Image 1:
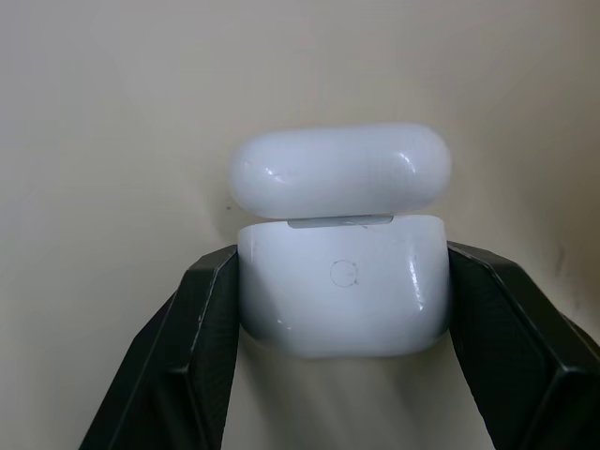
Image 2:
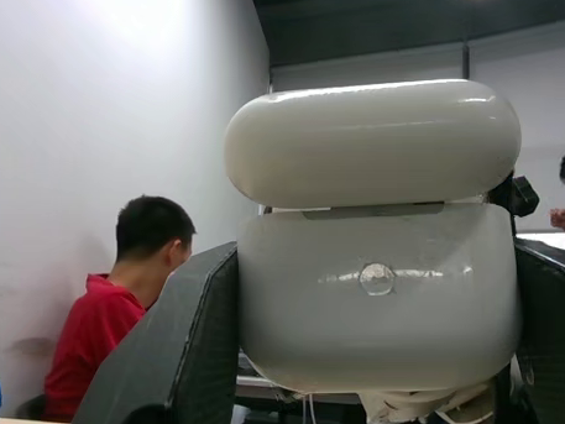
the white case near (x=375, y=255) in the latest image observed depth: 8.9 centimeters
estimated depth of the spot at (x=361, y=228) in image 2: 9.1 centimeters
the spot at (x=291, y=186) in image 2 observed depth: 8.9 centimeters
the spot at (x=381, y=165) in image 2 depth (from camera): 8.4 centimeters
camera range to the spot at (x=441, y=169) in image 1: 7.8 centimeters
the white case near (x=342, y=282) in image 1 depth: 8.1 centimeters
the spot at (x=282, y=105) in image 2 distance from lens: 8.8 centimeters
